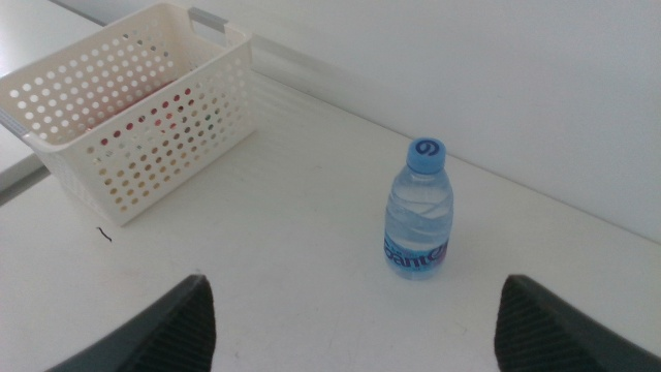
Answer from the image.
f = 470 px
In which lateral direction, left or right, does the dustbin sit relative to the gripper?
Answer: left
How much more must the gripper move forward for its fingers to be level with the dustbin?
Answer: roughly 0.374 meters
